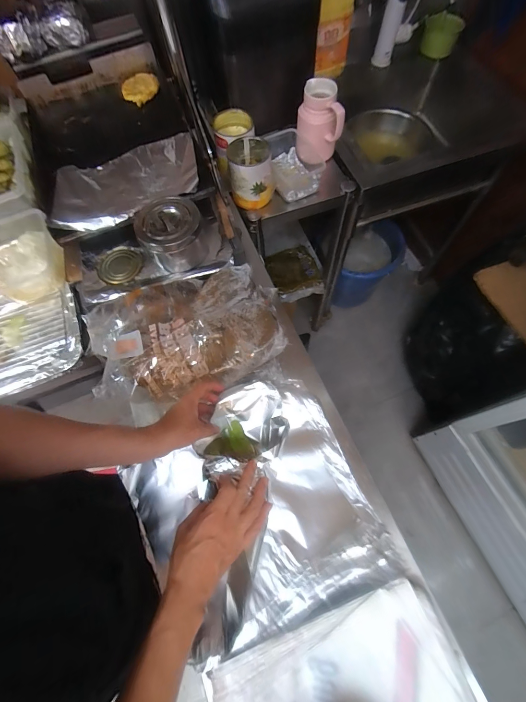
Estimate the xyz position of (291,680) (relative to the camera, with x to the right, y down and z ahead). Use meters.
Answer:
(0.036, 0.419, 0.407)

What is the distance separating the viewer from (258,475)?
18.40 inches

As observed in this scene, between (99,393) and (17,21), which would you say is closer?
(99,393)

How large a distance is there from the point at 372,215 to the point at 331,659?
1.010 meters

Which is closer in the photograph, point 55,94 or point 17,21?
point 17,21

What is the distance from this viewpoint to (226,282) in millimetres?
578

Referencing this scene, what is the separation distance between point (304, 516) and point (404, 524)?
35.63 inches

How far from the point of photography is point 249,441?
0.552 m

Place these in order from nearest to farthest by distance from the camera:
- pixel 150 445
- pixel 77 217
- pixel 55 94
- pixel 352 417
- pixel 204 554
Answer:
pixel 204 554, pixel 150 445, pixel 77 217, pixel 55 94, pixel 352 417

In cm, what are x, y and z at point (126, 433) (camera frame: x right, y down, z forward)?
(-17.9, 10.9, 42.0)

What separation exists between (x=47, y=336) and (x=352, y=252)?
1084 millimetres

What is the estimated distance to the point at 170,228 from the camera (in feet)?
1.834

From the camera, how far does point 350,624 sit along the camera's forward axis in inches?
16.97

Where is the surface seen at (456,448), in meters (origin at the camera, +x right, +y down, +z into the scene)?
(0.599, 0.301, 0.989)

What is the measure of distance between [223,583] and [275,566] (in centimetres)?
8.1

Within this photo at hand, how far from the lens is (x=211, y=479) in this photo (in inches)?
18.16

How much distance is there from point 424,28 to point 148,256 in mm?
996

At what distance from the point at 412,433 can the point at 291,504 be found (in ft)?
2.955

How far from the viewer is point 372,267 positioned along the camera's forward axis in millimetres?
1269

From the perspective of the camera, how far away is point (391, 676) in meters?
0.409

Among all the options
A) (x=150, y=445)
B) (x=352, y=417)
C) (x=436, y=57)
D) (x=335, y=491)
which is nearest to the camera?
(x=150, y=445)

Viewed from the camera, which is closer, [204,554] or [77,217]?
[204,554]

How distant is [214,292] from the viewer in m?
0.567
